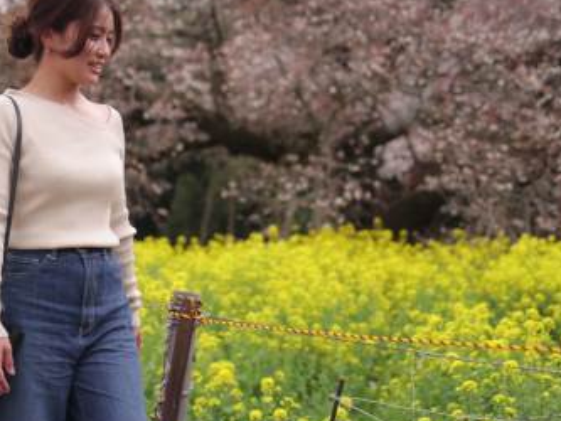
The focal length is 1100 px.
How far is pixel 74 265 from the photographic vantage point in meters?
2.64

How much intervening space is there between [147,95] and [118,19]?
1333 cm

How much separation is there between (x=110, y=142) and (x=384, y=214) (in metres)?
13.3

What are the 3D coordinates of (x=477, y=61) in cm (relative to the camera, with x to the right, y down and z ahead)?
(235, -179, 1331)

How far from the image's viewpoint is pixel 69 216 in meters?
2.67

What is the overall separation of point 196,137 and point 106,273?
13845mm

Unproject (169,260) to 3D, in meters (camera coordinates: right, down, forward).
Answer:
(-1.09, 0.49, 10.75)

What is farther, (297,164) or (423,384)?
(297,164)

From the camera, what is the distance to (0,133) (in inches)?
101

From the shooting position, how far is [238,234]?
2638 cm

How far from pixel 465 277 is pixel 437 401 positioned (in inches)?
146

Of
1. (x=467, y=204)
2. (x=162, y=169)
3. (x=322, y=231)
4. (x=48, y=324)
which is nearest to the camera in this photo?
(x=48, y=324)

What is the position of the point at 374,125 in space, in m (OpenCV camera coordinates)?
(1.29, -1.17, 15.19)

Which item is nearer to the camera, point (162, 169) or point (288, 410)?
point (288, 410)

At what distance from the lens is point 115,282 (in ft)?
9.04

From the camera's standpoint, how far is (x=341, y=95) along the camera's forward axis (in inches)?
590

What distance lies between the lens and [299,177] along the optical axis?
15930 millimetres

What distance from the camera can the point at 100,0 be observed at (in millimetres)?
2711

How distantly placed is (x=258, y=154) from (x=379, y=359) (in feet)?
32.4

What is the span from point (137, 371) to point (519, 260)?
6718 millimetres

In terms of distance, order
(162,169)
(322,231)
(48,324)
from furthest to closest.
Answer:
(162,169)
(322,231)
(48,324)

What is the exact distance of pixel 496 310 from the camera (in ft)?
27.2

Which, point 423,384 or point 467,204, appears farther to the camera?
point 467,204
